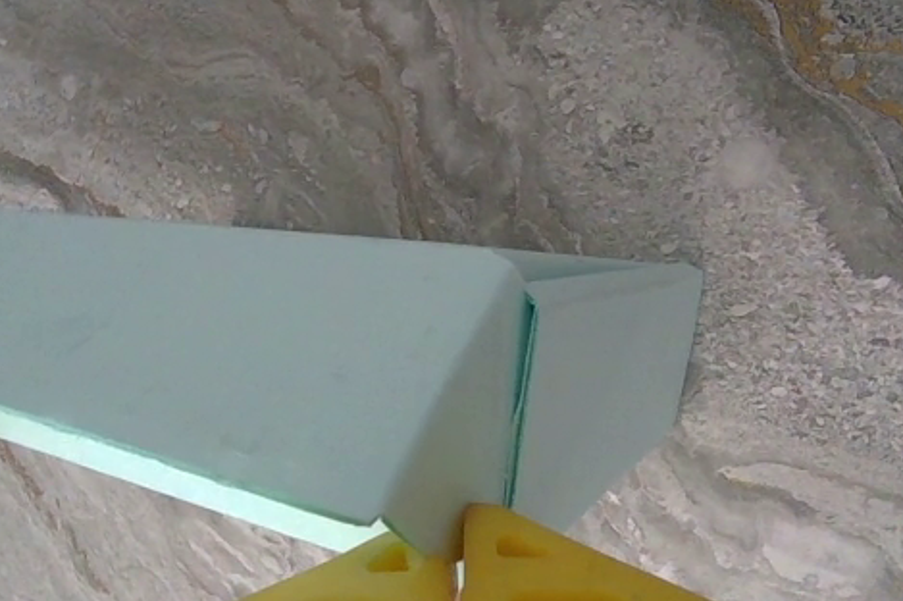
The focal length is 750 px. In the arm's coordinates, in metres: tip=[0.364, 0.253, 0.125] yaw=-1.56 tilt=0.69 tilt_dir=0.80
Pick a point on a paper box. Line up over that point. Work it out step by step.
Paper box: pixel (328, 390)
Spot straight below the gripper: (567, 486)
Gap right in the picture ≈ -0.010 m
Gap up in the picture ≈ 0.022 m
Picture right, in the arm's axes = (cos(yaw), sin(yaw)) = (cos(-1.56), sin(-1.56)) = (0.011, -1.000)
Picture up, in the arm's axes = (-sin(yaw), cos(yaw)) = (1.000, 0.011)
Move = gap right × picture right + gap up × picture up = -0.010 × (0.011, -1.000) + 0.022 × (1.000, 0.011) = (0.022, 0.010) m
Goal = tip + move = (0.364, 0.253) + (0.022, 0.010) = (0.386, 0.263) m
Length of the move = √(0.022² + 0.010²) = 0.024 m
Lined up before the move (within 0.02 m)? 0.024 ≥ 0.02, so no
